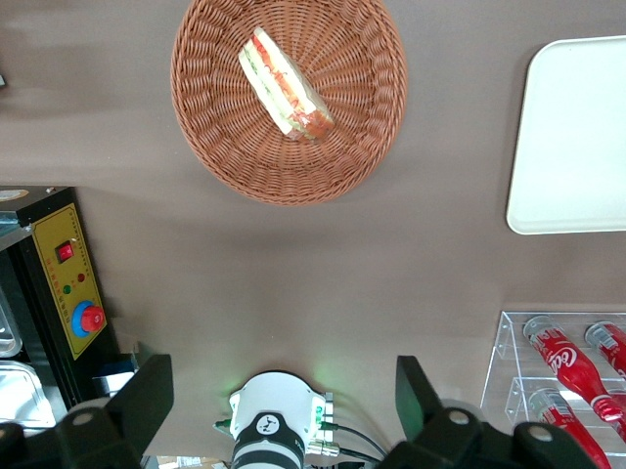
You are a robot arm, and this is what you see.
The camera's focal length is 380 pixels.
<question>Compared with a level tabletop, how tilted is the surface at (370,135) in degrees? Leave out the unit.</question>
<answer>59</answer>
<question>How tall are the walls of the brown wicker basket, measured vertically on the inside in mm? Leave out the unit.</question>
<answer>45</answer>
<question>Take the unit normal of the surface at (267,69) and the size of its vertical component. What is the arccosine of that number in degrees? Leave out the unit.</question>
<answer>43</answer>
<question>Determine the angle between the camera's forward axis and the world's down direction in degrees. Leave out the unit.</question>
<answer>24</answer>
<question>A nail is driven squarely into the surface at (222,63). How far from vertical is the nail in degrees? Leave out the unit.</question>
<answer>1</answer>
